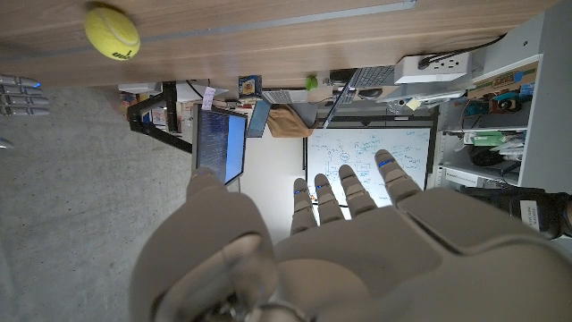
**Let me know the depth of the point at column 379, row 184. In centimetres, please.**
Approximately 201 centimeters.

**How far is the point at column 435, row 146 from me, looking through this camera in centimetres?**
Approximately 188 centimeters.

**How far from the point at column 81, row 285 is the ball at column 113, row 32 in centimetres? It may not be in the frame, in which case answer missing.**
Approximately 120 centimeters.

